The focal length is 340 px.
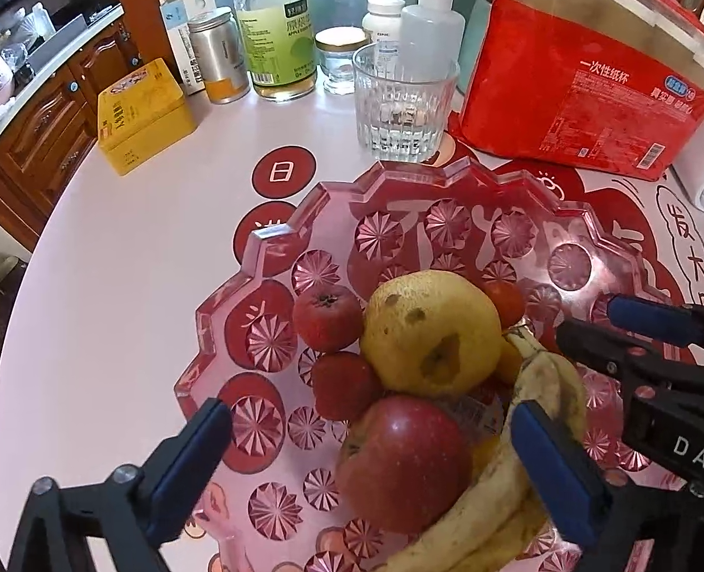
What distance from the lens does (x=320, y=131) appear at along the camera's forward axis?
0.999ft

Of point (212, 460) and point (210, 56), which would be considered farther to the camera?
point (210, 56)

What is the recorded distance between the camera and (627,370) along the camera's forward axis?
0.297 feet

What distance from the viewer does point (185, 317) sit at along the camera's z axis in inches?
8.86

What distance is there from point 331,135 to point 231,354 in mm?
233

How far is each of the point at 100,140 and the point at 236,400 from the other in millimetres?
316

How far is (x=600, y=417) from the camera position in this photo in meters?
0.16

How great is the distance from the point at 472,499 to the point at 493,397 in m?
0.10

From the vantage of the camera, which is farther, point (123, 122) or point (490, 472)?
point (123, 122)

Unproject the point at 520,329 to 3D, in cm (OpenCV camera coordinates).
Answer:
(8.6, 2.1, 15.9)

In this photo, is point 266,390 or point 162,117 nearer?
point 266,390

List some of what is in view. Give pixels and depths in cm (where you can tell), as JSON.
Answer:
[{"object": "vinegar bottle", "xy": [278, 25], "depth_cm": 24.5}, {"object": "yellow pear", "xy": [425, 331], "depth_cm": 14.7}, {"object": "red apple", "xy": [403, 470], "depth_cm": 11.7}, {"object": "pink glass fruit bowl", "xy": [269, 242]}, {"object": "yellow tin", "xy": [144, 117], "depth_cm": 27.1}, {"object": "ribbed drinking glass", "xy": [403, 103]}]

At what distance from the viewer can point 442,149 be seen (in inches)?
11.46

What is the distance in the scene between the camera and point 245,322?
0.528 ft

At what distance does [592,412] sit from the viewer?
0.17 metres

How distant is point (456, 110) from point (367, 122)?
0.382 ft

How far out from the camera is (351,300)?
0.16 meters

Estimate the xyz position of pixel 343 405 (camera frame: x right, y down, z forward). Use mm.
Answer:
(-4, 55, 152)
